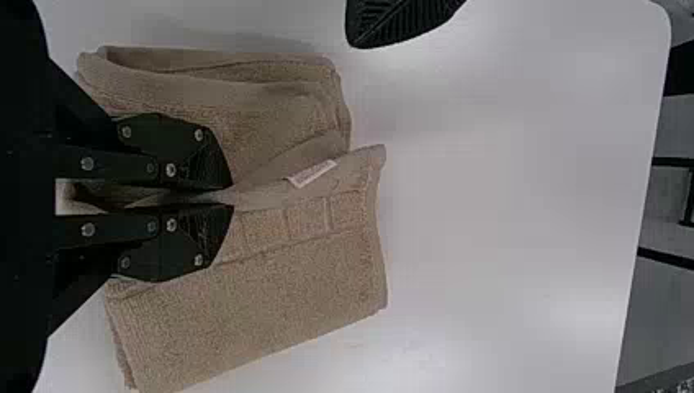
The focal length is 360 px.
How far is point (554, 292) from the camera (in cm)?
42.6
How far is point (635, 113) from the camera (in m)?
0.441
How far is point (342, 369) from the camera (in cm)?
32.8
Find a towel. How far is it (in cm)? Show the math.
Position in the image: (290, 284)
Endpoints: (107, 307), (378, 244)
Apparent size = sqrt((378 - 107)^2 + (307 - 244)^2) = 278 px
Physical size: about 18.3 cm
Depth = focal length * physical size / apparent size = 360 * 18.3 / 278 = 23.7 cm
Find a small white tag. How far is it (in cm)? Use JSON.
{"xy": [301, 179], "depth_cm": 23.7}
